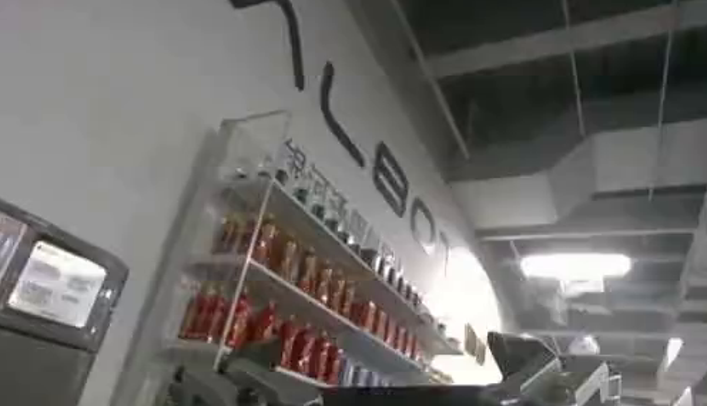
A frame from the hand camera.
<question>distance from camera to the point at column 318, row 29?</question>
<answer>2880mm.</answer>
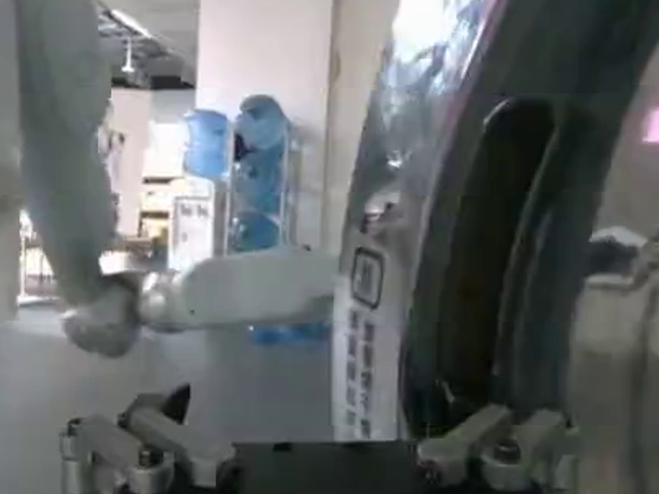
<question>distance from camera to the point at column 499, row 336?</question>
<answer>189mm.</answer>
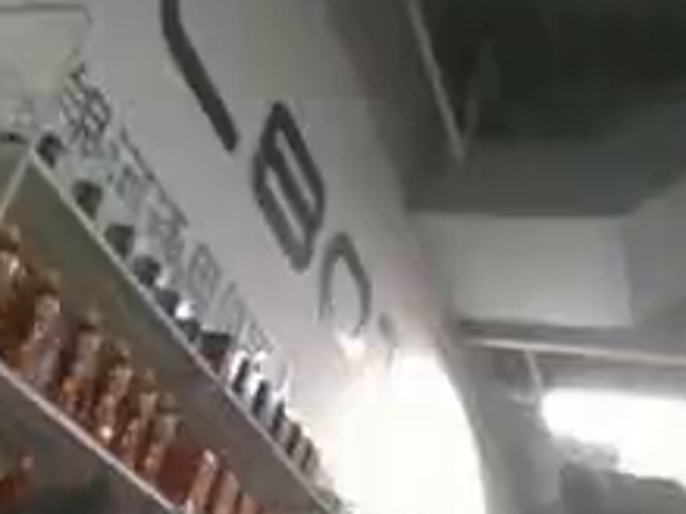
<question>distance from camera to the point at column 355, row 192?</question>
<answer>4335mm.</answer>
